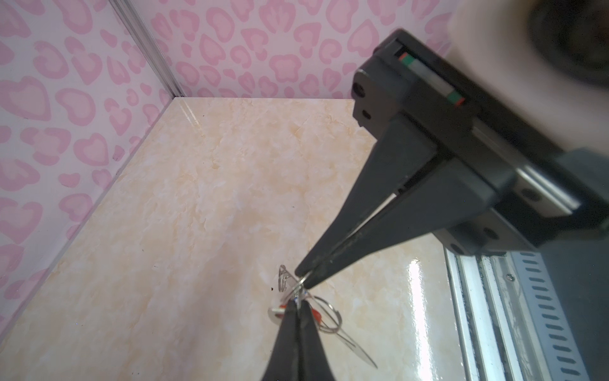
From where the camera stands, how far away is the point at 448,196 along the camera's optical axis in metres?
0.076

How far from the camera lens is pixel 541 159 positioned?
2.97 inches

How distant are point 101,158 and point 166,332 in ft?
1.406

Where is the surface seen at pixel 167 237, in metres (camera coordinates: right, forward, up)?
(-0.250, 0.417, -0.087)

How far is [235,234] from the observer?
0.402 meters

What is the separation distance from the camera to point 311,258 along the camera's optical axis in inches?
3.82

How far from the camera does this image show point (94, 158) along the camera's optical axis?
19.65 inches

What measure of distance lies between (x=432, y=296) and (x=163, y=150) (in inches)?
25.12

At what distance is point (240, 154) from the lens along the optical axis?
50.8 cm

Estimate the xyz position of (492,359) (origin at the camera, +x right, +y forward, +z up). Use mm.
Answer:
(251, 271, -200)

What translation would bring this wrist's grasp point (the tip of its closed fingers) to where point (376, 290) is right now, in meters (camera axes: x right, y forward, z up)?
(0.123, 0.232, -0.092)

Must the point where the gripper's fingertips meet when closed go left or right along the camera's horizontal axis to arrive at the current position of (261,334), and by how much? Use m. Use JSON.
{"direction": "left", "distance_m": 0.050}

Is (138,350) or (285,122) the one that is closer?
(138,350)

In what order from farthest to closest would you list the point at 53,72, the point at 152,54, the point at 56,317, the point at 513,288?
the point at 152,54, the point at 53,72, the point at 56,317, the point at 513,288

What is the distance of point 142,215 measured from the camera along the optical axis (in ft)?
1.483

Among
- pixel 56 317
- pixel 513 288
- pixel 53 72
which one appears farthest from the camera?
pixel 53 72

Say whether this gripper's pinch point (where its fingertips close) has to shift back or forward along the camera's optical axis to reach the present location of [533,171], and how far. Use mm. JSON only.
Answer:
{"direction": "back", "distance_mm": 18}

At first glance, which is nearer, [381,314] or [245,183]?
[381,314]

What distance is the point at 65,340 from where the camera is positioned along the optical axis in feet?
1.127

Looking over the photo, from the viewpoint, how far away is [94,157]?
501 millimetres

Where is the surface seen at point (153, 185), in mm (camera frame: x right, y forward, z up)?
(-329, 492, 11)

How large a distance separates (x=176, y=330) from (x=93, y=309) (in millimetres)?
163

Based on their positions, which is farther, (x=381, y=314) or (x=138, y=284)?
(x=138, y=284)

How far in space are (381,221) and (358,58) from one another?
58.4 centimetres

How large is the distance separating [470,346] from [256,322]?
0.294m

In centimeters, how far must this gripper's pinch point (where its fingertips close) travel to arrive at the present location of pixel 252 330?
27.4

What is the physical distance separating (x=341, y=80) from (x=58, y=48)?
627mm
